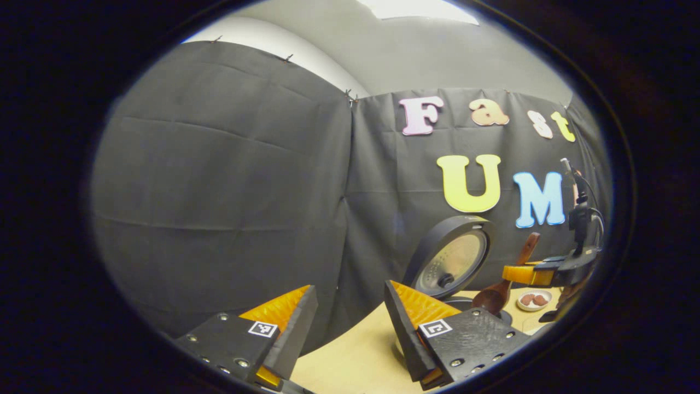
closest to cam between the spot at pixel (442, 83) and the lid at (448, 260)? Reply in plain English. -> Looking at the spot at pixel (442, 83) and the lid at (448, 260), the camera sits closer to the lid at (448, 260).
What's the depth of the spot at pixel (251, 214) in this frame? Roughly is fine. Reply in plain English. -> The camera is separated from the spot at pixel (251, 214) by 59 centimeters.
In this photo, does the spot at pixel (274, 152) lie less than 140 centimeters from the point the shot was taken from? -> Yes
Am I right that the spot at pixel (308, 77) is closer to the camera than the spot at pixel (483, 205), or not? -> No
